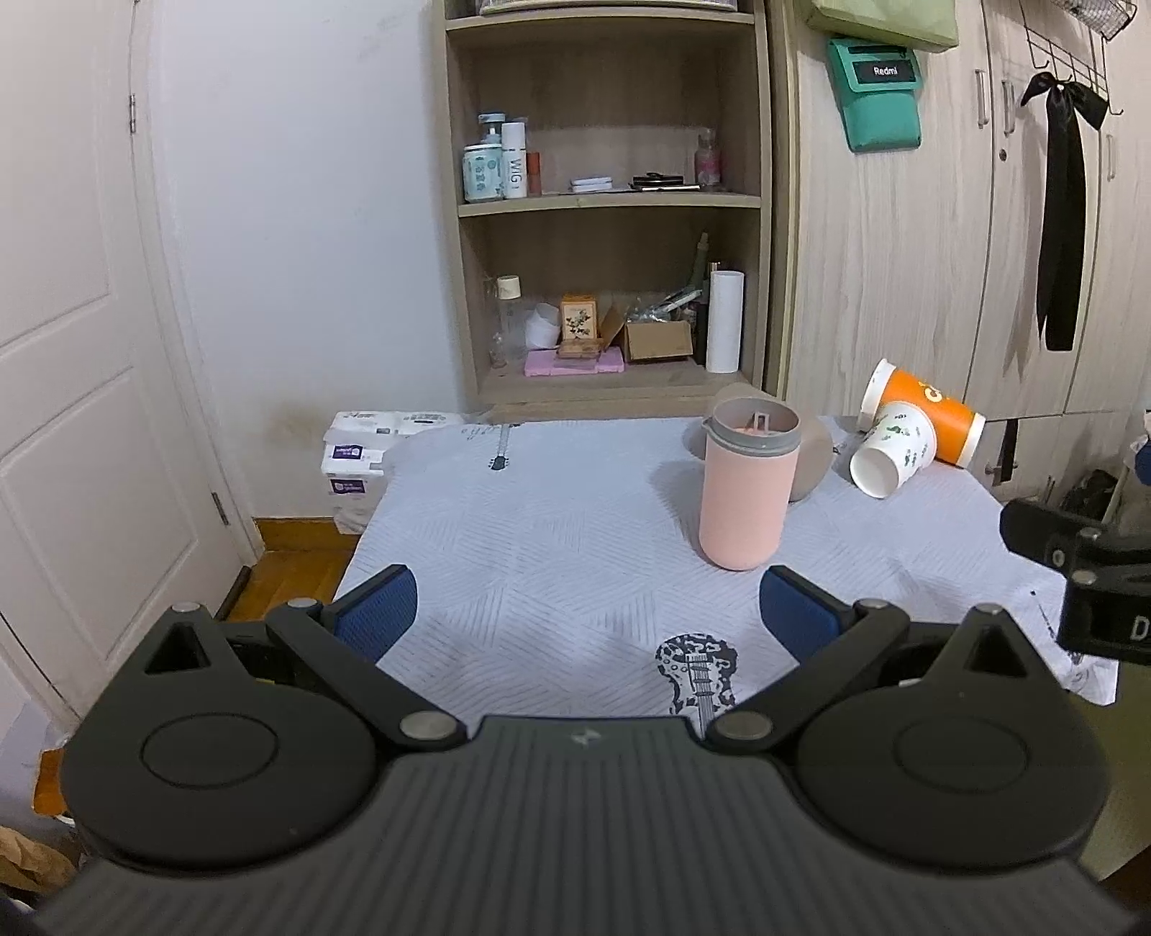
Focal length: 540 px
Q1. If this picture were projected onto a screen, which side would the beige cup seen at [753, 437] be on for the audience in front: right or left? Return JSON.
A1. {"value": "right"}

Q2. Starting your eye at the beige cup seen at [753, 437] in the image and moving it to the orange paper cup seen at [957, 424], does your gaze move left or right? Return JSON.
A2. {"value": "right"}

